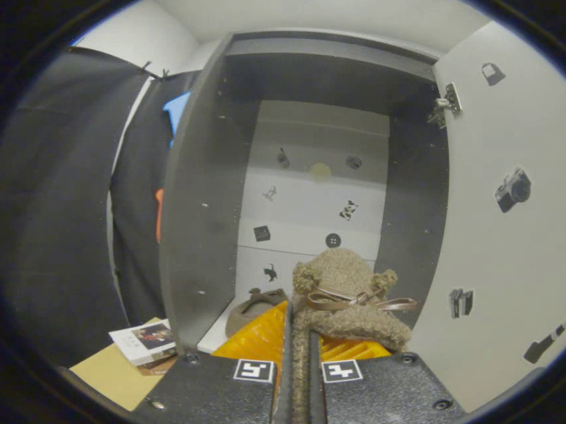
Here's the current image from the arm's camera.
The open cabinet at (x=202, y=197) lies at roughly 31 cm from the camera.
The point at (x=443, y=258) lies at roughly 21 cm from the camera.
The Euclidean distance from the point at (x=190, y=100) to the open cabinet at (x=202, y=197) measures 16 cm.
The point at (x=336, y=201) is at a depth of 50 cm.
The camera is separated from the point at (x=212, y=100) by 27 cm.
